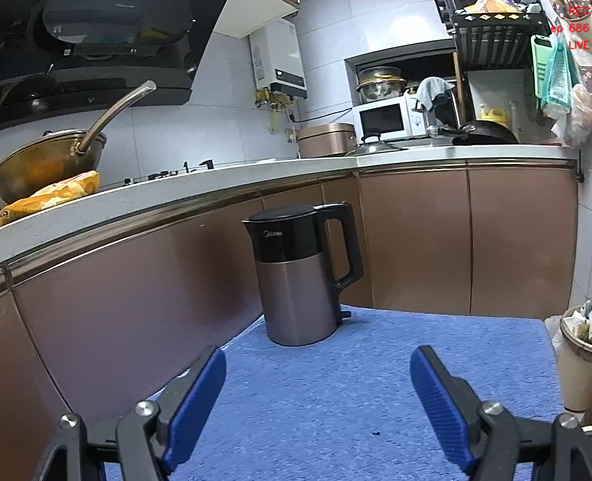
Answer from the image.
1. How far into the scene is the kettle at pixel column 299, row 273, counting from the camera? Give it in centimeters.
around 50 centimeters
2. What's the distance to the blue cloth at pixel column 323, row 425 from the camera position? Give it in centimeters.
around 31 centimeters
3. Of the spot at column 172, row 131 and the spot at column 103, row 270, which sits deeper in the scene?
the spot at column 172, row 131
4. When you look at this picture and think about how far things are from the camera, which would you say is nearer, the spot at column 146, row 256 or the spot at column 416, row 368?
the spot at column 416, row 368
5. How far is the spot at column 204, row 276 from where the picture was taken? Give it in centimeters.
around 55 centimeters
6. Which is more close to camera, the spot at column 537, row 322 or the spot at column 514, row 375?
the spot at column 514, row 375
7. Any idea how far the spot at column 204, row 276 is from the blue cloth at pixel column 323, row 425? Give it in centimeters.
around 36 centimeters
